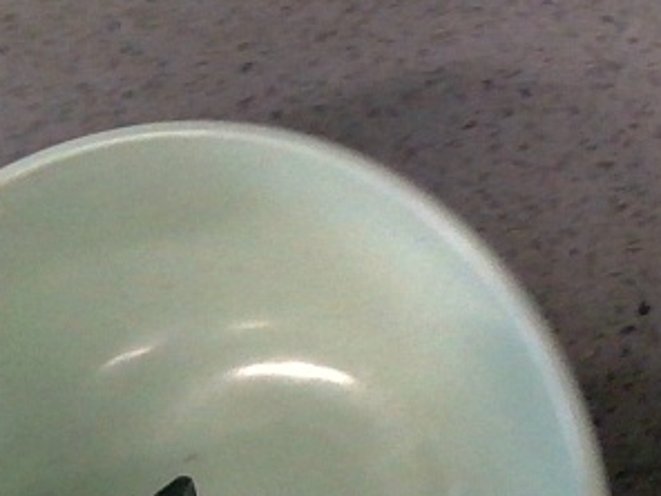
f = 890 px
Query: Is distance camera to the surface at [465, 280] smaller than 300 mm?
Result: yes
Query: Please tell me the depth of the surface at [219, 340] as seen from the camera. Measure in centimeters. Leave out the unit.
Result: 16
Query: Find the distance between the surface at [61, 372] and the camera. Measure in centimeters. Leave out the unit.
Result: 15
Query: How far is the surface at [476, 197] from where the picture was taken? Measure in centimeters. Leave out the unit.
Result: 17
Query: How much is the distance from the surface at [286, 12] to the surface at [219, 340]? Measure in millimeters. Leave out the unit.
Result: 79
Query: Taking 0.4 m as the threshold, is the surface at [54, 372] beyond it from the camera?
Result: no
